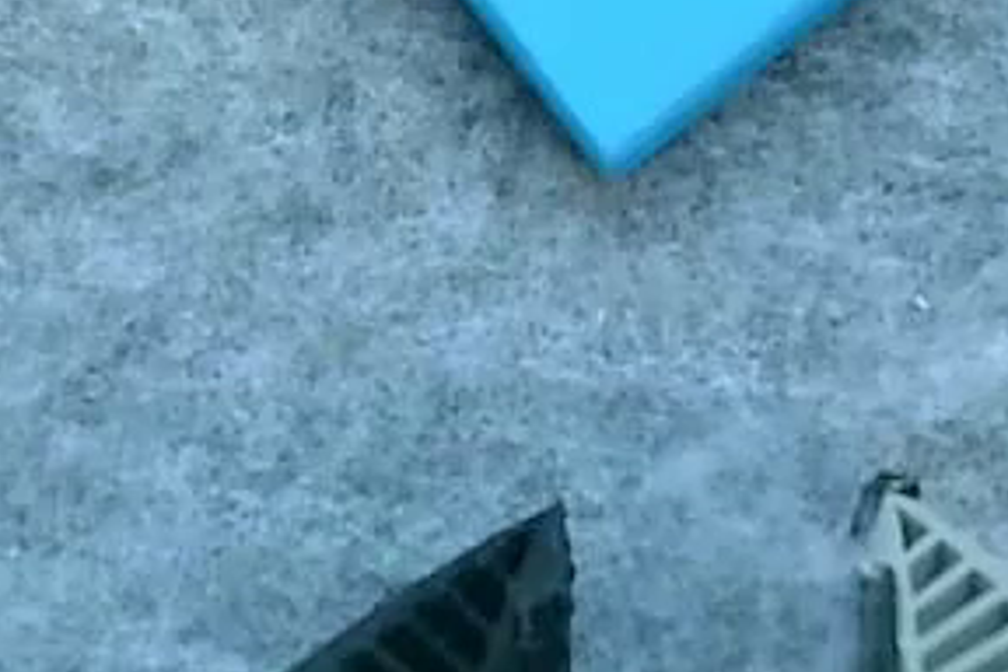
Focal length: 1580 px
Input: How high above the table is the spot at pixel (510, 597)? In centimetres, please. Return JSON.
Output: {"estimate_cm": 1.5}
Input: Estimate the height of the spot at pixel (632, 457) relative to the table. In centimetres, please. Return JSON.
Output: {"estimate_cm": 0.0}
